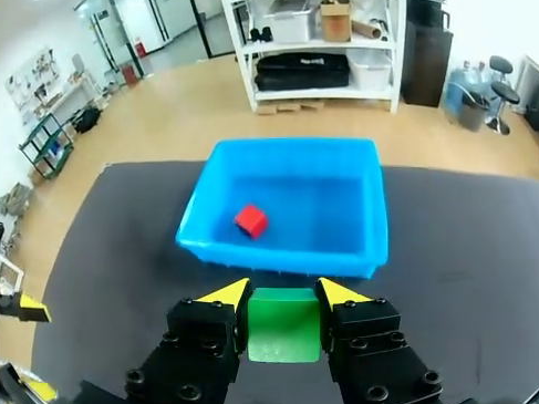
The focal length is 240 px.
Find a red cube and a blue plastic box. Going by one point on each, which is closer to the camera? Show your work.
Red cube: at (251, 219), depth: about 29.0 cm
Blue plastic box: at (318, 188), depth: about 34.3 cm
Compare the depths: 29.0 < 34.3
Closer to the camera: red cube
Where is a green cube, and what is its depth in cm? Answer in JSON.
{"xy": [283, 316], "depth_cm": 9.4}
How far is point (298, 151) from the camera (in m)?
0.316
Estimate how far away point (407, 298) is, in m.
0.233
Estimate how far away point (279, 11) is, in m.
1.130
